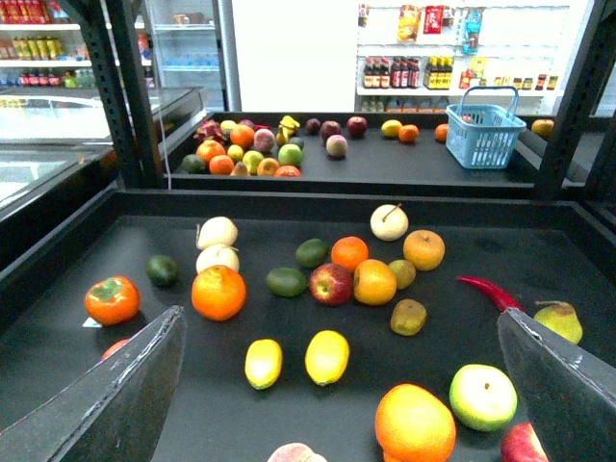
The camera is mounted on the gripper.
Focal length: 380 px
The spot at pixel [586, 192] closer than 2.2 m to the lens? Answer yes or no.
Answer: Yes.
From the camera, how far is the smaller yellow fruit at [265, 362], in metres?
Answer: 0.573 m.
When you look at this photo, can you tell me which of the two, the spot at pixel [354, 417] or the spot at pixel [34, 240], is positioned farther away from the camera that took it?
Answer: The spot at pixel [34, 240].
Taking the spot at pixel [99, 398] as the reference, how far behind it is the spot at pixel [317, 255] in depth, in metres?
Answer: 0.768 m.
Guess how far the spot at pixel [65, 408] is from the lens. Measure in metres.
Answer: 0.065 m.
